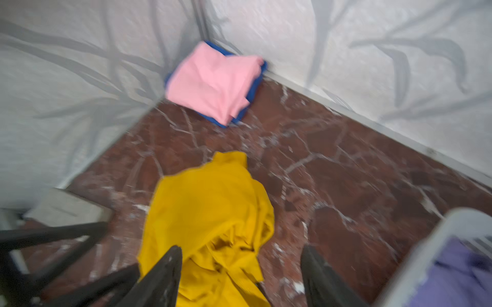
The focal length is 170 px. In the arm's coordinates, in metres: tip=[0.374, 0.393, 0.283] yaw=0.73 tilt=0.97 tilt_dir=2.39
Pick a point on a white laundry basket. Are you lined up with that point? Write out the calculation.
White laundry basket: at (395, 294)
Spot straight below the gripper: (254, 254)
Offset right in the image ≈ 0.181 m
Offset up in the image ≈ -0.044 m
Image right, in the arm's axes = (cos(yaw), sin(yaw)) = (cos(0.73), sin(0.73)) = (0.745, 0.667)
Image up, in the arm's axes = (-sin(yaw), cos(yaw)) = (-0.667, 0.745)
Move = offset right * image right + offset up * image up = 0.181 * (0.745, 0.667) + (-0.044) * (-0.667, 0.745) = (0.164, 0.088) m
Goal = tip + move = (0.374, 0.393) + (0.164, 0.088) = (0.538, 0.481) m
Length of the move = sqrt(0.164^2 + 0.088^2) = 0.186 m
Lined up (within 0.02 m)? 0.186 >= 0.02, so no
